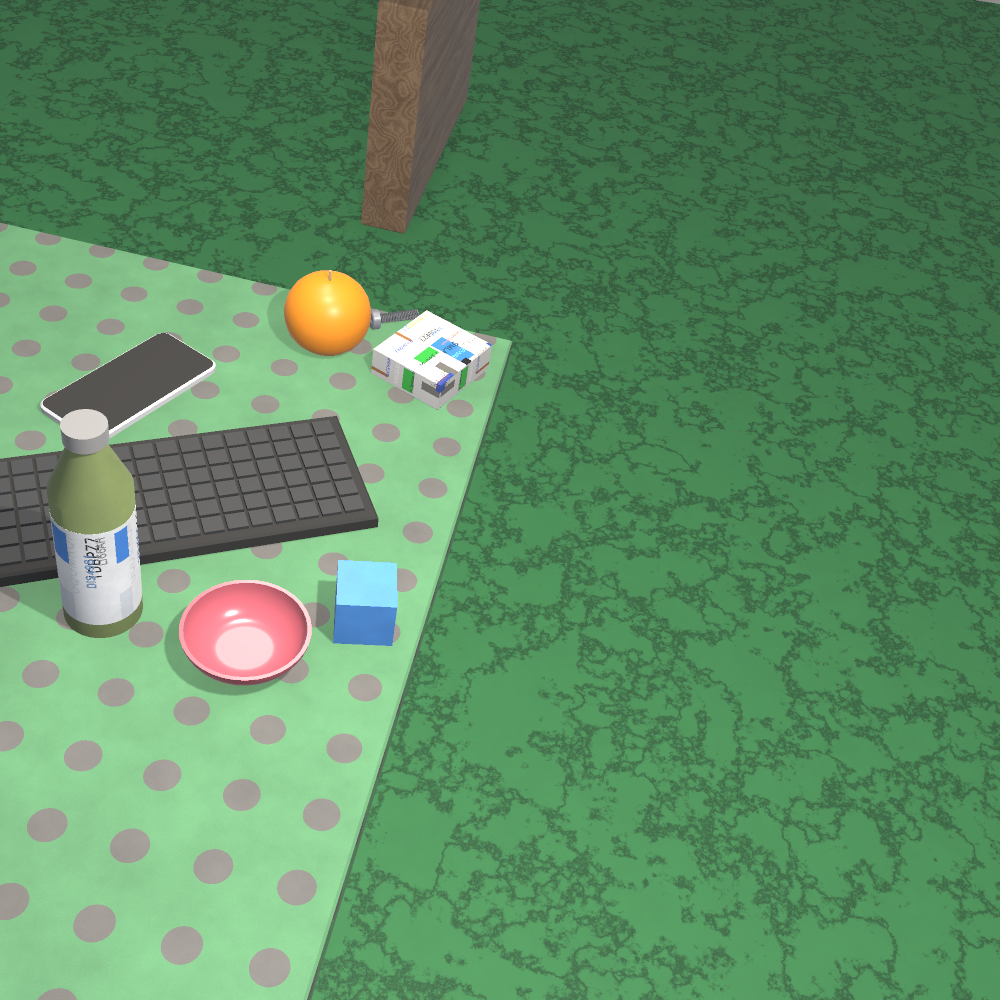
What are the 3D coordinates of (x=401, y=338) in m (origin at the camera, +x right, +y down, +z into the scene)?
(-0.091, -0.150, 1.215)

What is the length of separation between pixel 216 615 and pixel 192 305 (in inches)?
15.70

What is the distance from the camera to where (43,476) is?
1.04 m

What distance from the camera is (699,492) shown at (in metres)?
2.32

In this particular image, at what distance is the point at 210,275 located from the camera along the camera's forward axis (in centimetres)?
129.4

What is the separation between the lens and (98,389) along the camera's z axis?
1.14 metres

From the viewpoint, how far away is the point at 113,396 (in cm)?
113.5

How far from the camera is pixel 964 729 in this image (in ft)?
6.62

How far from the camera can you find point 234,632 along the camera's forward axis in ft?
3.19

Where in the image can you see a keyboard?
[201, 494]

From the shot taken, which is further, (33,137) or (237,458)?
(33,137)

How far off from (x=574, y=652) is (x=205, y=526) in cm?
106.9

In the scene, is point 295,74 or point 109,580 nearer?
point 109,580

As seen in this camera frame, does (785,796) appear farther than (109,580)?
Yes

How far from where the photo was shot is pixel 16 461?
1.05 metres

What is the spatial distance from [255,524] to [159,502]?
0.259ft

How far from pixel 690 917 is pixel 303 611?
96.9 centimetres

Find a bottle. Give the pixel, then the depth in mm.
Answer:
[94, 530], 881 mm

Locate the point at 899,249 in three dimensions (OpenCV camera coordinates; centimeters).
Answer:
(92.3, -57.9, 302.4)
